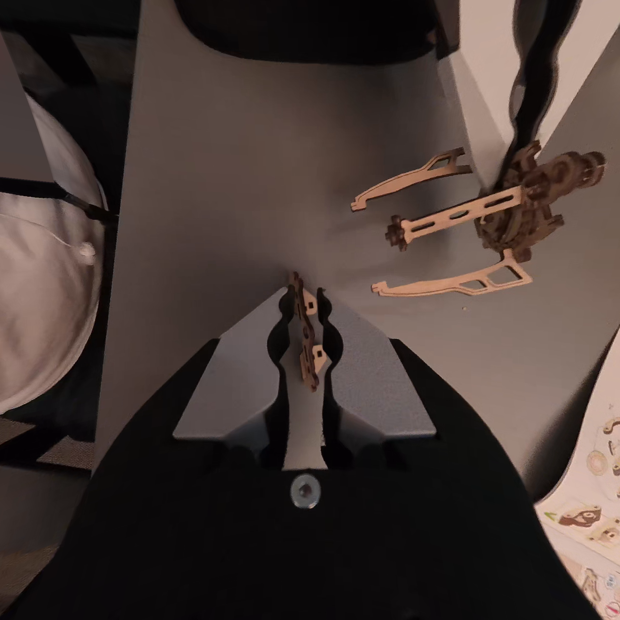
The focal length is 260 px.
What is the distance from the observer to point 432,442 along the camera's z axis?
0.063m

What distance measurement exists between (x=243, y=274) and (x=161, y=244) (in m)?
0.057

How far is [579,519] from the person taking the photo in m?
0.171

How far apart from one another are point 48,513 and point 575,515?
1.520 ft

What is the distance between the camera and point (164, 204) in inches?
6.71

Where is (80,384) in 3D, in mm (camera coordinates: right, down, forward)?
(-260, 85, 296)

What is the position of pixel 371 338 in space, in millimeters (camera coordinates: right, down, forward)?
(23, 10, 95)

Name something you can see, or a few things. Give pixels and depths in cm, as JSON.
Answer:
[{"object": "assembly", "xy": [523, 208], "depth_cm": 10.9}]

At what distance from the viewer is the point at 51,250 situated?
8.42 inches

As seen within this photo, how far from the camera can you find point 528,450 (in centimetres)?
18.1

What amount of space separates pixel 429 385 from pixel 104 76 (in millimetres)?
1361

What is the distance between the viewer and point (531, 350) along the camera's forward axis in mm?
181

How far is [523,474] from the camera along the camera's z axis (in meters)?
0.181

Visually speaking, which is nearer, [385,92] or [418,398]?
[418,398]

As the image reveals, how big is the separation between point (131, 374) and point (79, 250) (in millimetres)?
150

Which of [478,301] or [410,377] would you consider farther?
[478,301]

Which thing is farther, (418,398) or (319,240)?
(319,240)

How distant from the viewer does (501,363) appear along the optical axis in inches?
7.11
